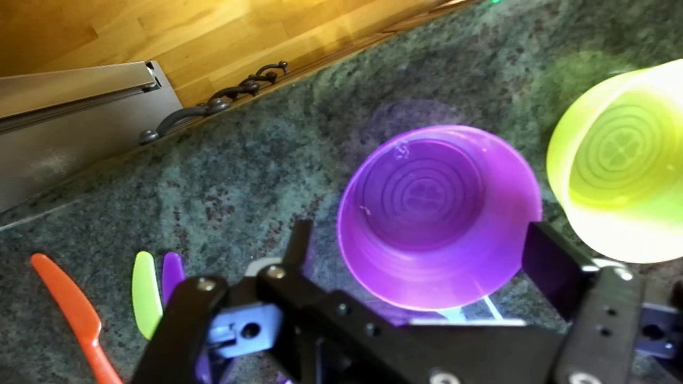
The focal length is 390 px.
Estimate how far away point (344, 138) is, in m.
0.257
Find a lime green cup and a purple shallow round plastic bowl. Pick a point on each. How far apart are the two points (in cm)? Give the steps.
Lime green cup: pixel (615, 148), depth: about 25.9 cm
Purple shallow round plastic bowl: pixel (439, 207), depth: about 27.3 cm
Difference in the image plane: about 11.9 cm
Depth difference = 27.3 - 25.9 = 1.4 cm
Total distance = sqrt(difference in the image plane^2 + depth difference^2) = sqrt(11.9^2 + 1.4^2) = 12.0 cm
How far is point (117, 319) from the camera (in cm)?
30.5
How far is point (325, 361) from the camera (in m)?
0.100
